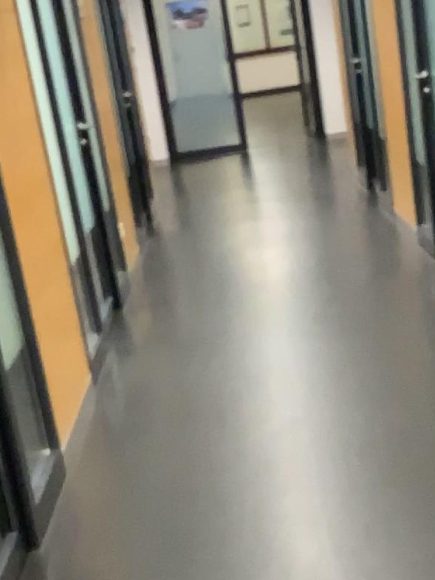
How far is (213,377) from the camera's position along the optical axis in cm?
495

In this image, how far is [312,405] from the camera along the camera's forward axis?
14.6 ft

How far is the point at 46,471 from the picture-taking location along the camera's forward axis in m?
4.11

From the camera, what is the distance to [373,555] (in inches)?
125

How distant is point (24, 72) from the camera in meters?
4.29
